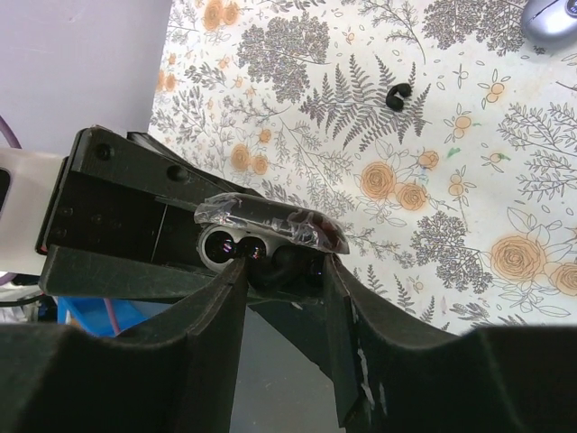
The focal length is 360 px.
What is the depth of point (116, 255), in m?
0.177
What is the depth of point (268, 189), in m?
0.480
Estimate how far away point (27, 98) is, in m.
0.554
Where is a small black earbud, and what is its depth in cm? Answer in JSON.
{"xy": [403, 89], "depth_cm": 34.4}
